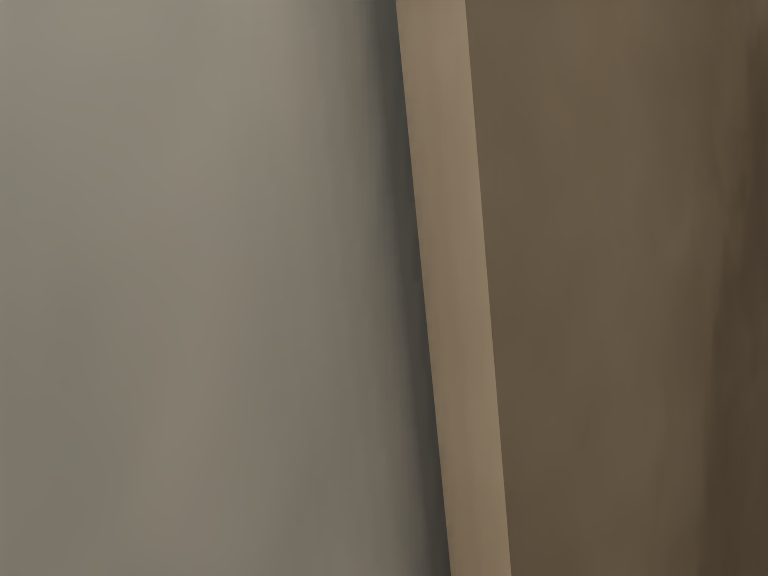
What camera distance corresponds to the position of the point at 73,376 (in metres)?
0.10

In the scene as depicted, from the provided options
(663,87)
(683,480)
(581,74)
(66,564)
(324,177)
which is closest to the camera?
(66,564)

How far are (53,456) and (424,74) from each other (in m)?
0.11

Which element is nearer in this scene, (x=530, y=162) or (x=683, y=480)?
(x=530, y=162)

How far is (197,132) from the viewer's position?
11.2cm

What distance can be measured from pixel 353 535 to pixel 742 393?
216 millimetres

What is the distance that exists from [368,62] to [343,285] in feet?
0.18

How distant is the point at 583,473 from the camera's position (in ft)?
0.53

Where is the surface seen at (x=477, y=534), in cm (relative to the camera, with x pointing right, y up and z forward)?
(2.4, -6.3, 14.4)

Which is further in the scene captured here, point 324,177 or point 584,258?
point 584,258

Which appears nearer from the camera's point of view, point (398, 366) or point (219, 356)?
point (219, 356)

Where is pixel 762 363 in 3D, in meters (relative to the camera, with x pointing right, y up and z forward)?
(0.193, -0.039, 0.290)

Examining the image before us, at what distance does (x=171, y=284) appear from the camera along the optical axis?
109 mm

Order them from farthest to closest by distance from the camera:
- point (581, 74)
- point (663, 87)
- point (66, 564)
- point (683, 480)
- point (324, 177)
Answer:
point (683, 480) → point (663, 87) → point (581, 74) → point (324, 177) → point (66, 564)

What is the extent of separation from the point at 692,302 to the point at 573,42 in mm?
119

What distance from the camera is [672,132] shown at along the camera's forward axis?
20.0 cm

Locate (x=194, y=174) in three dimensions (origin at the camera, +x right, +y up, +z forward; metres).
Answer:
(-0.037, 0.022, 0.112)

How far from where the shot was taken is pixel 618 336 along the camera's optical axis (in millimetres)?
175

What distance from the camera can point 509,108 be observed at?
132 mm

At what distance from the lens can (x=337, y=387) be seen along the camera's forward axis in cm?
13.8

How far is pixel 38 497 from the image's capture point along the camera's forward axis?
95 millimetres

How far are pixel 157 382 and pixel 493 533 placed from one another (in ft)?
0.29

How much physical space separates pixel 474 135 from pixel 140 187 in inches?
2.72
